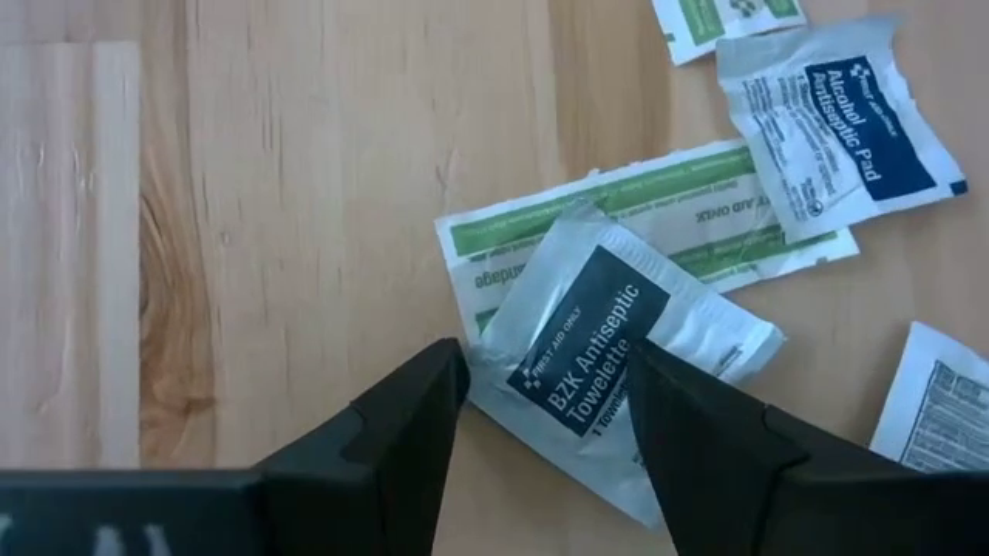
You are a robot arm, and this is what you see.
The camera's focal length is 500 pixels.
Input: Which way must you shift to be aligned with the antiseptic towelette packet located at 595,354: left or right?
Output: right
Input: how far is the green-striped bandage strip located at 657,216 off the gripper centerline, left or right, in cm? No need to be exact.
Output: 3 to the right
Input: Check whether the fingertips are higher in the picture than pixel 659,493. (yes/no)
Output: Yes.
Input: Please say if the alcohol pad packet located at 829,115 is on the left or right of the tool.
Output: right
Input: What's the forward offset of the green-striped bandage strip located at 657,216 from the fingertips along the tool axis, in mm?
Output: 18
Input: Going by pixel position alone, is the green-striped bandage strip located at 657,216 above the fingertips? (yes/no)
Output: Yes.
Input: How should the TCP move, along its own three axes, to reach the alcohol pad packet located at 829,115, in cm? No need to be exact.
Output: 7 to the right, 5 up and 3 forward
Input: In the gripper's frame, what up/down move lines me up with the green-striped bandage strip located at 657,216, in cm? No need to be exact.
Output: 3 up
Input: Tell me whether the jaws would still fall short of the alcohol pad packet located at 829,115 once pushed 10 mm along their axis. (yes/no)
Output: Yes.
